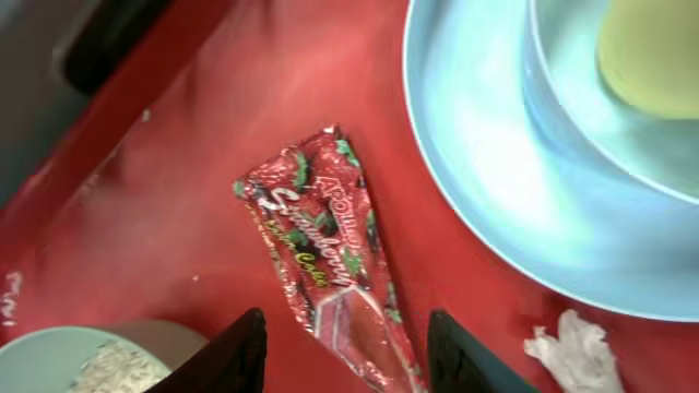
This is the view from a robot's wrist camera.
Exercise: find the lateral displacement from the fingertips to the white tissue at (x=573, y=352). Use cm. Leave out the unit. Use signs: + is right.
8.5
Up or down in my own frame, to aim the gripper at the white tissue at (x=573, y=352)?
down
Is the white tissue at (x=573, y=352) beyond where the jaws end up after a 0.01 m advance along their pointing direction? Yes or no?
yes
